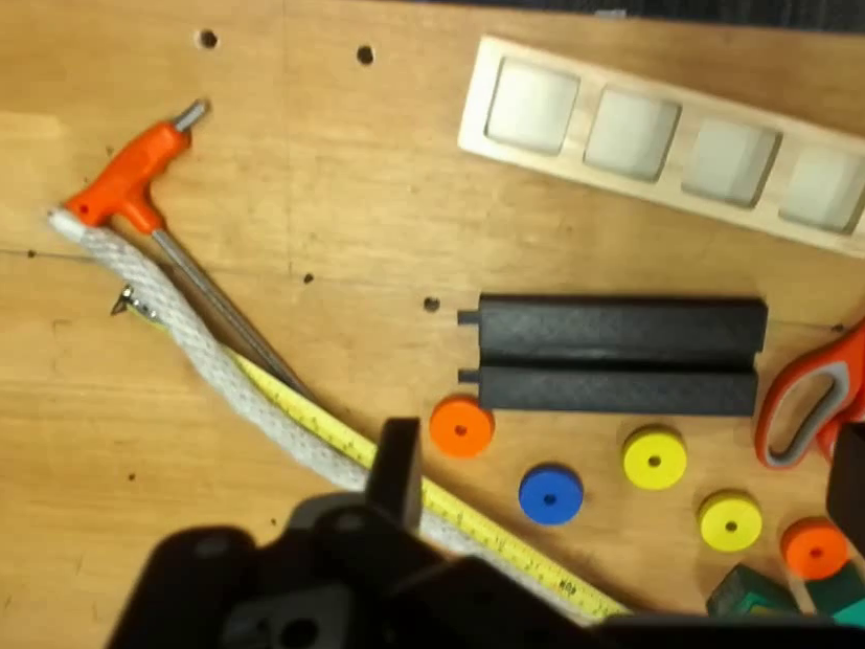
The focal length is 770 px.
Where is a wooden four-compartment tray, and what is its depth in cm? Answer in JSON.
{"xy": [680, 141], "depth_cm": 38.5}
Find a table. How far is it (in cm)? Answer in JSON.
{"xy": [594, 558], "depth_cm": 48.4}
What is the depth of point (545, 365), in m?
0.432
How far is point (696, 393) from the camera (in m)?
0.426
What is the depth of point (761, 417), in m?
0.436
